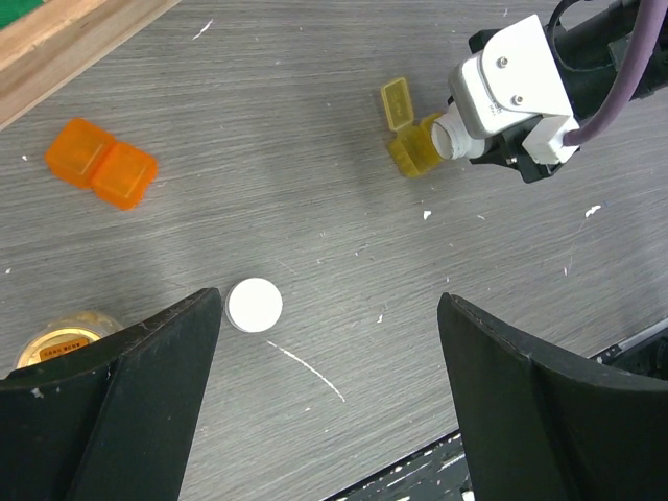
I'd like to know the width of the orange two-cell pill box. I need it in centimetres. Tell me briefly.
3.6 cm wide.
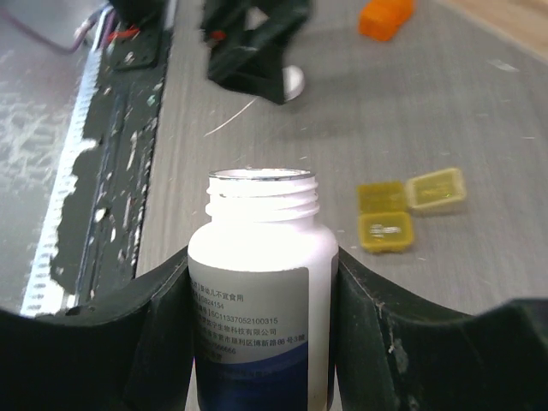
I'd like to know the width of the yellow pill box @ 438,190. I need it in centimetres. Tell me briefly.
3.0 cm wide.
